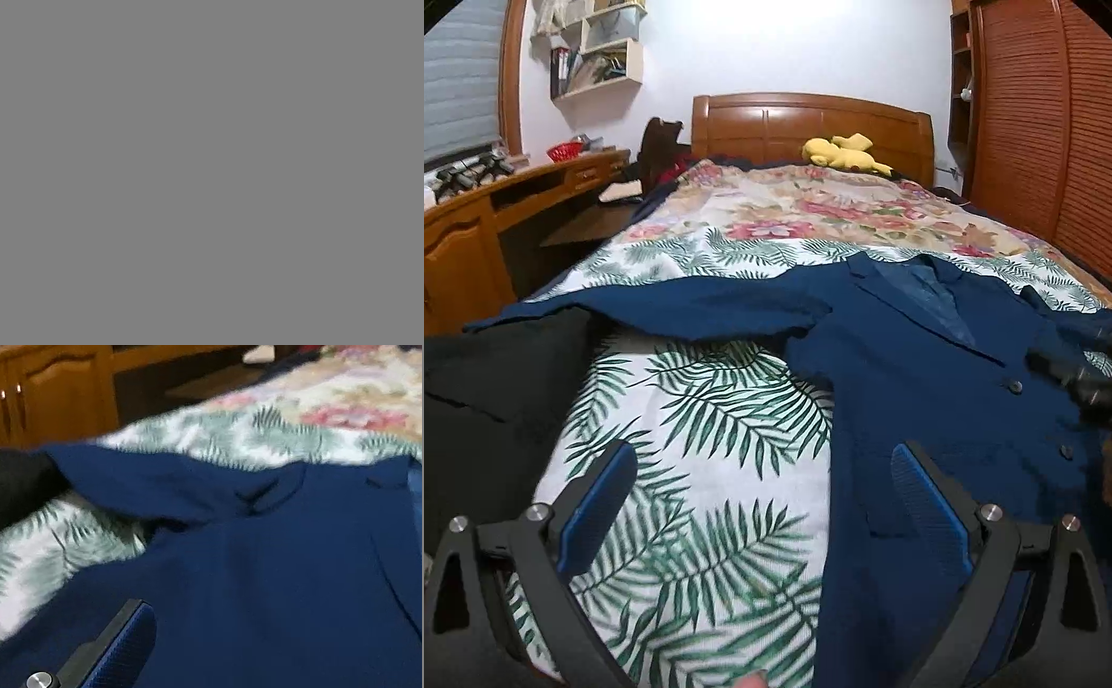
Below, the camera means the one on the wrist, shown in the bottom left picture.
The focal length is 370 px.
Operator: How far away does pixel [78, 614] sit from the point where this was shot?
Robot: ~9.3 inches.
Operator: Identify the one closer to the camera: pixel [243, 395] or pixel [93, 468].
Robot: Pixel [93, 468].
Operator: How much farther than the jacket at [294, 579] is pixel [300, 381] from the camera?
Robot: ~30.3 inches.
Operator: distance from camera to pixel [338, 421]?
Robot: ~26.1 inches.
